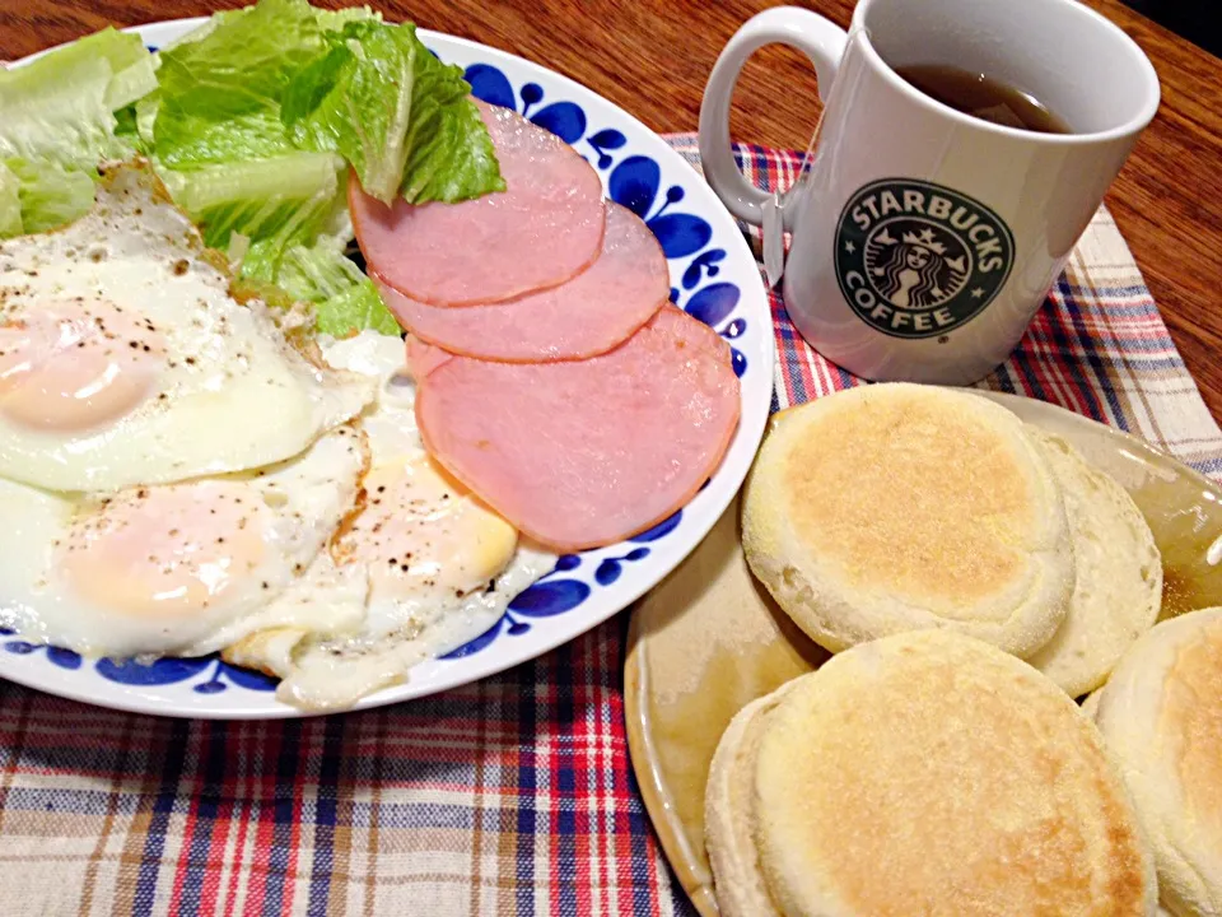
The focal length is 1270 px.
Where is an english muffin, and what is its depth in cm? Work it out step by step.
Position in the image: (908, 518)
Opposite edges: (747, 483), (1073, 562)
Size in the image = sqrt((1073 - 747)^2 + (562 - 483)^2) = 335 px
Physical size: about 8.9 cm
Depth = focal length * physical size / size in the image = 1270 * 8.9 / 335 = 33.7 cm
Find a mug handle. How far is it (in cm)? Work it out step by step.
Position in the image: (723, 91)
Opposite edges: (713, 190), (802, 9)
Size in the image = sqrt((802 - 713)^2 + (190 - 9)^2) = 202 px
Physical size: about 6.2 cm
Depth = focal length * physical size / size in the image = 1270 * 6.2 / 202 = 39.0 cm
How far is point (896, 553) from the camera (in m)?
0.331
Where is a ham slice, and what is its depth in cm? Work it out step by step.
Position in the image: (584, 431)
Opposite edges: (429, 451), (737, 413)
Size in the image = sqrt((737 - 429)^2 + (451 - 413)^2) = 310 px
Physical size: about 8.3 cm
Depth = focal length * physical size / size in the image = 1270 * 8.3 / 310 = 34.0 cm
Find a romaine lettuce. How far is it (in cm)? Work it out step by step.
Position in the image: (393, 115)
Opposite edges: (309, 64), (503, 189)
Size in the image = sqrt((503 - 309)^2 + (189 - 64)^2) = 231 px
Physical size: about 6.9 cm
Depth = focal length * physical size / size in the image = 1270 * 6.9 / 231 = 37.9 cm
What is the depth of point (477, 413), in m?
0.339
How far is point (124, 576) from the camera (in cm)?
30.3
